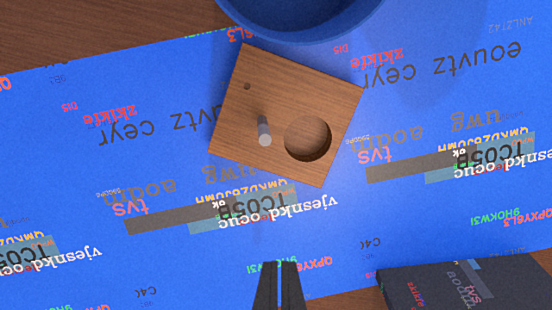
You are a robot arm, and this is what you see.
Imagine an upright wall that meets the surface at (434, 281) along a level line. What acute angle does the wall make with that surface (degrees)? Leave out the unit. 11
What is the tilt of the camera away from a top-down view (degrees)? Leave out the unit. 19
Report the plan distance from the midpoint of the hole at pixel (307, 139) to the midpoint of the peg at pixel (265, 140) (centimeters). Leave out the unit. 3
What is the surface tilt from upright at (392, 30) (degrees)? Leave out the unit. 90
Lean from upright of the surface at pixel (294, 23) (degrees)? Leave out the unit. 90
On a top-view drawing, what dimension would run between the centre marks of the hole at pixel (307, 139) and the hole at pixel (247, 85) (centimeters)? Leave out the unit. 5
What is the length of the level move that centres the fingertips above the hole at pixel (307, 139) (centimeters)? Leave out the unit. 3
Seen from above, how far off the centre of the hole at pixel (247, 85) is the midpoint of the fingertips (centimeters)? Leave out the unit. 4
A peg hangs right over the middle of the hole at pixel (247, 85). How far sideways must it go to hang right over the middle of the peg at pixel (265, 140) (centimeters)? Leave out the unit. 2
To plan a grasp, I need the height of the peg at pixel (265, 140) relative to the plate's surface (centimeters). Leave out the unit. 5
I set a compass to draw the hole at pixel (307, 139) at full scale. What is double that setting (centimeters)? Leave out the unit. 3
